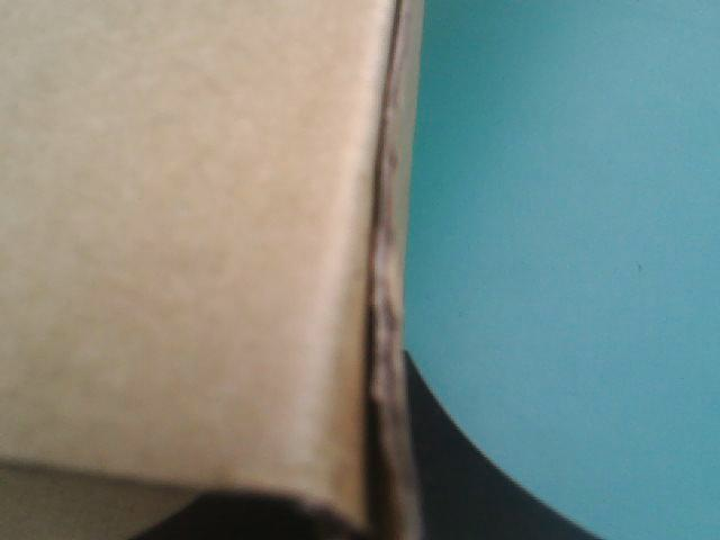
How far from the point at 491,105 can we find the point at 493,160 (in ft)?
0.122

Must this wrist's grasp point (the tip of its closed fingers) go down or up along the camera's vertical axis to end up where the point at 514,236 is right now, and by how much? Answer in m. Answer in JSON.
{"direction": "up", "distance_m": 0.035}

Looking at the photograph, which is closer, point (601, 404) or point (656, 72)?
point (601, 404)

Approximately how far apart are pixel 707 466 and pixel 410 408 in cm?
17.2

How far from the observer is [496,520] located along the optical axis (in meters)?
0.063

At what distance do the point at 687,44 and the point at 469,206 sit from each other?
0.156m

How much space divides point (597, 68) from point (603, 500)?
0.710ft

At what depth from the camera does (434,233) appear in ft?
0.870

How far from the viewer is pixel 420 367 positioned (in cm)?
23.5

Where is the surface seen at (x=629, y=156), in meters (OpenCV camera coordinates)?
(0.131, -0.042, 0.272)

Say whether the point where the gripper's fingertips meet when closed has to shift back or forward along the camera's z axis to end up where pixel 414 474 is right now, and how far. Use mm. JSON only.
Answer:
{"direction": "back", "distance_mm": 47}

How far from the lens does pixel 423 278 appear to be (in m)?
0.254

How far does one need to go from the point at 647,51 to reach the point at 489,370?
0.201m

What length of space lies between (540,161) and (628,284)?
0.074 m

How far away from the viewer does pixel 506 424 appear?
22.0cm

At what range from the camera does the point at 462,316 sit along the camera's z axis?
24.3cm

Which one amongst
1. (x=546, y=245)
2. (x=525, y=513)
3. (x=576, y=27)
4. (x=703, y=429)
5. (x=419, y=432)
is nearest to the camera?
(x=525, y=513)

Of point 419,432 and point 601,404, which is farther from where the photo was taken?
point 601,404

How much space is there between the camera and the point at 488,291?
0.247 metres

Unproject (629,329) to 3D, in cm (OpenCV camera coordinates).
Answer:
(11.2, 3.5, 23.2)

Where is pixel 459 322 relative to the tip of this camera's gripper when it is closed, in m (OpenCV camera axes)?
(0.042, 0.002, 0.120)

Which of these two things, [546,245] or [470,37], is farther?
[470,37]

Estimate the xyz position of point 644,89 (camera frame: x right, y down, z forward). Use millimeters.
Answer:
(148, -80, 291)

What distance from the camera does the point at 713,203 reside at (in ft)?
0.834

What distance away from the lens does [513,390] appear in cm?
22.6

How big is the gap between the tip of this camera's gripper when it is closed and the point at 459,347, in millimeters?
122

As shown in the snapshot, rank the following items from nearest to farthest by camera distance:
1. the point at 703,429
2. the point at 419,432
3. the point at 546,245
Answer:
1. the point at 419,432
2. the point at 703,429
3. the point at 546,245
